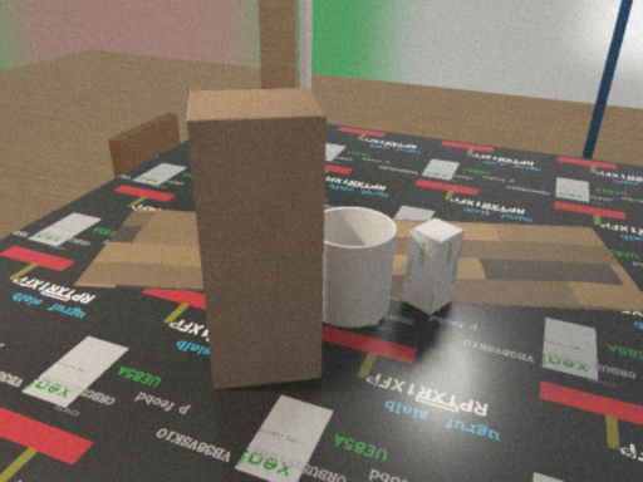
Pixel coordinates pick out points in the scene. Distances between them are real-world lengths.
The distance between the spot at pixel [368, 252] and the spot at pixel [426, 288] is 9.1 centimeters.
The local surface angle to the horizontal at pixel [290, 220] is 90°.
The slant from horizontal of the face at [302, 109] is 0°.
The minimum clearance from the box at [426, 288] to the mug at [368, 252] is 1.5 centimeters.
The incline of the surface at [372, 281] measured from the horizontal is 90°.
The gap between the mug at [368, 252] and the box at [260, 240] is 1.5 centimeters.
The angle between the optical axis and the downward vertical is 61°.
